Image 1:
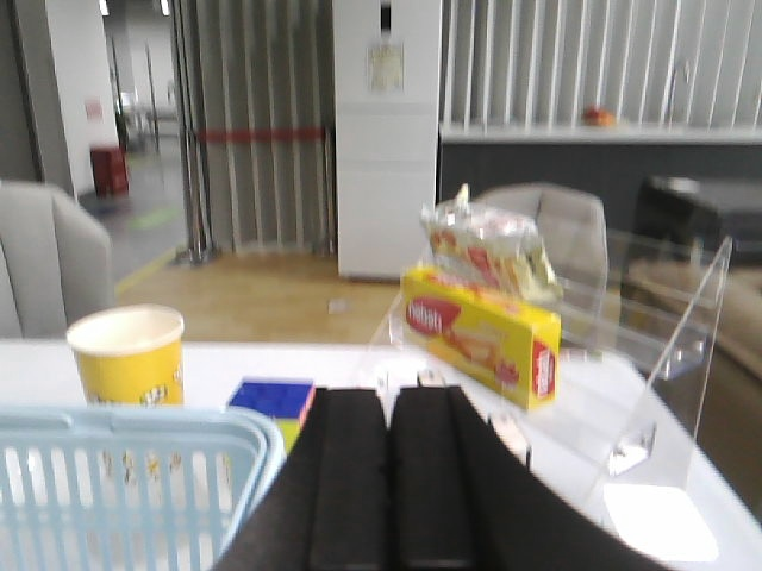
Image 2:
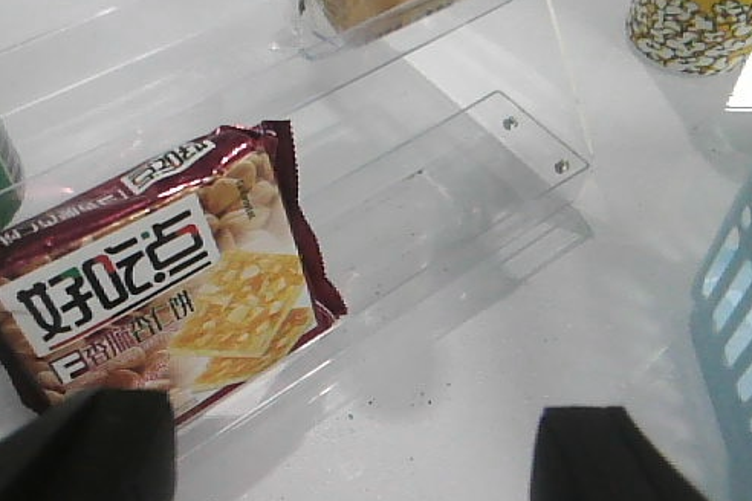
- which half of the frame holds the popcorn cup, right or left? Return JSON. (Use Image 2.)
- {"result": "right"}
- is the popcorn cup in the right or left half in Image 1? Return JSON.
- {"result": "left"}
